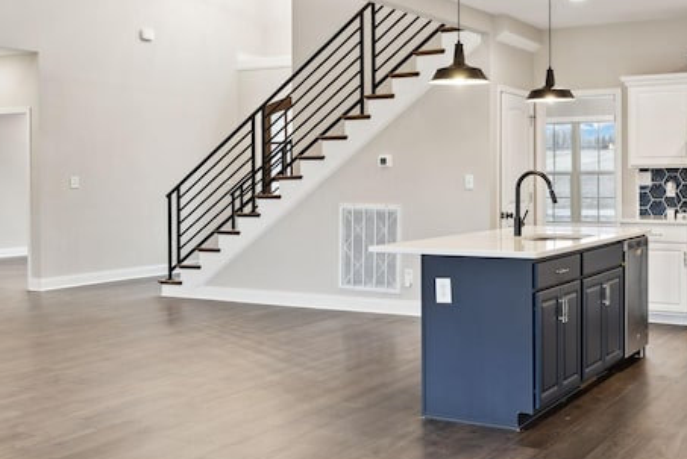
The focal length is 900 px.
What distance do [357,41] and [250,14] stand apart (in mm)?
4129

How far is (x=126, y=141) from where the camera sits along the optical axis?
11099 millimetres

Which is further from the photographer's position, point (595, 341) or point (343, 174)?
point (343, 174)

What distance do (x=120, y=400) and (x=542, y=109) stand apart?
5359 millimetres

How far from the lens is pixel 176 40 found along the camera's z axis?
11.7 metres

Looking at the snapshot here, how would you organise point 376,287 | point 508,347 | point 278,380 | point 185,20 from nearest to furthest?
1. point 508,347
2. point 278,380
3. point 376,287
4. point 185,20

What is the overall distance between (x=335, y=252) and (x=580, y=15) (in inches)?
124

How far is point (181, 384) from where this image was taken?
5551mm

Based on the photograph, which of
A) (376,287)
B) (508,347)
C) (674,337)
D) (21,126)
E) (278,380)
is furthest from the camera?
(21,126)

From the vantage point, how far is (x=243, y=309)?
8.63 metres

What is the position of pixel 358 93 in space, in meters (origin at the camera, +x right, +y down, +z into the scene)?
(0.16, -1.40, 9.18)

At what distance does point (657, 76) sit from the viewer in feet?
26.1

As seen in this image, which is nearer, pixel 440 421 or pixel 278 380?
pixel 440 421

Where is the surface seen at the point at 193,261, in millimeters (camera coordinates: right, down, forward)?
(-2002, 423, 11997)

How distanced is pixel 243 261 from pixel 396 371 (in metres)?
3.67

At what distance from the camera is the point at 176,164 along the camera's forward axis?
11914 mm

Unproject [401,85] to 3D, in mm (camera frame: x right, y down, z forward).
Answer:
(533, -1333, 8274)

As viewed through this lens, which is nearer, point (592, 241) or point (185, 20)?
point (592, 241)

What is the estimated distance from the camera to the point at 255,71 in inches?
499

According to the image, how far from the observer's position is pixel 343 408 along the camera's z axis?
4966 mm

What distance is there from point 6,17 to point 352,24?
3705 millimetres

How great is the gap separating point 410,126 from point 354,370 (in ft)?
10.1

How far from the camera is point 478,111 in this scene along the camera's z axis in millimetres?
7912
